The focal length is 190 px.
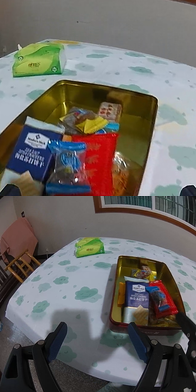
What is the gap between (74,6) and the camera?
4.540 ft

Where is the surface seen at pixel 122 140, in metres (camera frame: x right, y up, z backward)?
(0.036, -0.063, -0.274)

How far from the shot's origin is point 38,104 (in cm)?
28.5

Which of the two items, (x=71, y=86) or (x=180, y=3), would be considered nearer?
(x=71, y=86)

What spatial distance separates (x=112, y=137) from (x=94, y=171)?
0.06m

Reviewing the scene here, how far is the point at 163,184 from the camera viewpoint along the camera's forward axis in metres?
0.21

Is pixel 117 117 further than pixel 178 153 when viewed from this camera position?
Yes

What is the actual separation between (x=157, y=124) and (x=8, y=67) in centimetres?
47.3

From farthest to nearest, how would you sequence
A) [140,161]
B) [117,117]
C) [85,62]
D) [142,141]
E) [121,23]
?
[121,23]
[85,62]
[117,117]
[142,141]
[140,161]

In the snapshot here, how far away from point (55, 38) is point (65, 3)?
1.112ft

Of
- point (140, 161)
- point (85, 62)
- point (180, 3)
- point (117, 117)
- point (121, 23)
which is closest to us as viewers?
point (140, 161)

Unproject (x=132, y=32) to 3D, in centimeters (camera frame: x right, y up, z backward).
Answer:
(23.7, 46.4, -124.5)

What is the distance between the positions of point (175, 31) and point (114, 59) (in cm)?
75.6

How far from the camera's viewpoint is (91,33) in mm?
1413

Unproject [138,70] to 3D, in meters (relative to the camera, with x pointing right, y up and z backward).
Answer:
(0.107, 0.077, -0.501)

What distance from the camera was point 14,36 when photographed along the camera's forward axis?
1.88m

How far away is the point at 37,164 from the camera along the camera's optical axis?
7.27 inches

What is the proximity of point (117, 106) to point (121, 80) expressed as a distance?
149 millimetres

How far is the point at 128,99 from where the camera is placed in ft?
1.01

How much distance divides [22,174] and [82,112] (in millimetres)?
112

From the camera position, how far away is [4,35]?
6.443 ft

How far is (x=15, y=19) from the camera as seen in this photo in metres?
1.76

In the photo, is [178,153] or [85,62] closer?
[178,153]
